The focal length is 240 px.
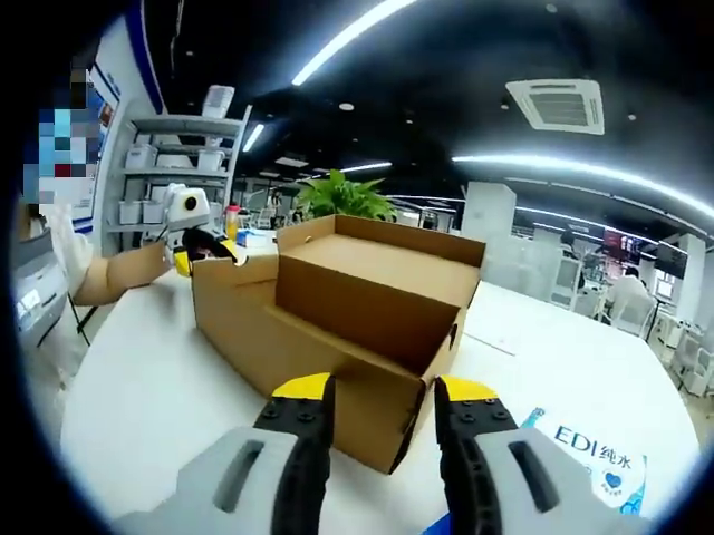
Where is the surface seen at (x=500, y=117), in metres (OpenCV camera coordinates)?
(1.546, -1.933, 2.143)

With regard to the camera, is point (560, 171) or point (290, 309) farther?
point (560, 171)

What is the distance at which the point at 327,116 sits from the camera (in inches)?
122.67

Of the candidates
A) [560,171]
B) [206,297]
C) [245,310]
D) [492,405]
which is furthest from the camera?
[560,171]

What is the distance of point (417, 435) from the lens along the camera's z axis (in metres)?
0.159

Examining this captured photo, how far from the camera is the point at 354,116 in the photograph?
3.057m

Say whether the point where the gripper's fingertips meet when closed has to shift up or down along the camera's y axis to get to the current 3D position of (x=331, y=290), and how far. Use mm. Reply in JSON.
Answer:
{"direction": "up", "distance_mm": 32}

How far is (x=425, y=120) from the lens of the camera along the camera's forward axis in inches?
111.73

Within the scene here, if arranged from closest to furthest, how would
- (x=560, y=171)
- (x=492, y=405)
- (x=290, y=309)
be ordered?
(x=492, y=405), (x=290, y=309), (x=560, y=171)

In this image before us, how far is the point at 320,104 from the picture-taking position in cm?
274.3

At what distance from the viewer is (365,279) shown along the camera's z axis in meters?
0.280

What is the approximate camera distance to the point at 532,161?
9.196ft

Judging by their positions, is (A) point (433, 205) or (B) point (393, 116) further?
(A) point (433, 205)

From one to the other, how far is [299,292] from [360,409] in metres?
0.244

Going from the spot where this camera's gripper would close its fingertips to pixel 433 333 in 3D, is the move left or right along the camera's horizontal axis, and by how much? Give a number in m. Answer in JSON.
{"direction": "right", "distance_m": 0.052}

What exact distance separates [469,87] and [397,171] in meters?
3.260

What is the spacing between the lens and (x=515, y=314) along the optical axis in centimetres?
54.1

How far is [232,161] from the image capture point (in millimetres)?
1864

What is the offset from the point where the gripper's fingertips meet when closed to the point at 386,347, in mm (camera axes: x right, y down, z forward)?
(2, 36, 149)

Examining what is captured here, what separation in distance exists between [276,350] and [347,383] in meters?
0.062

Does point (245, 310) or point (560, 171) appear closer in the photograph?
point (245, 310)

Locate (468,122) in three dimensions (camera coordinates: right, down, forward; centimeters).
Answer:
(124.8, -204.9, 253.2)

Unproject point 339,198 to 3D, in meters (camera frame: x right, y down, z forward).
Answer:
(-0.127, -0.258, 0.786)

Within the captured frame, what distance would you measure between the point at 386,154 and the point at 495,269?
4158mm

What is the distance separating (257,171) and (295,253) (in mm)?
5732

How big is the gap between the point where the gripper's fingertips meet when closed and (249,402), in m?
0.136

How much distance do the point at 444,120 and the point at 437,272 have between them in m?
3.329
